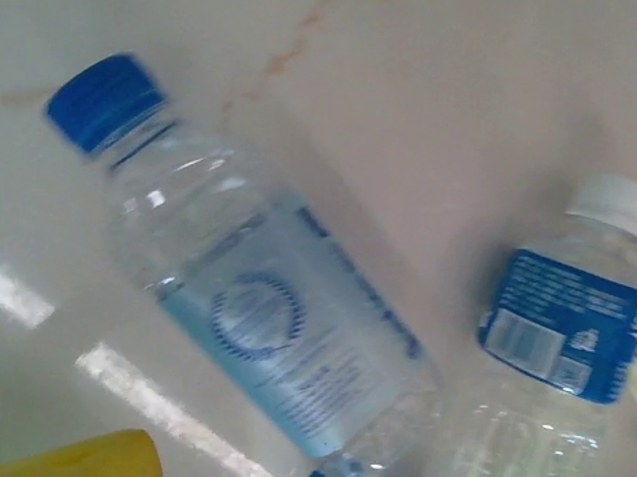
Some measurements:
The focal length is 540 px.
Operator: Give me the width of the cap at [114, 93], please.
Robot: 1.9 cm.
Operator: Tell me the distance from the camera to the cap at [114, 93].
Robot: 15.5 cm.
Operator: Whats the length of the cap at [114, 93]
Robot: 3.0 cm.
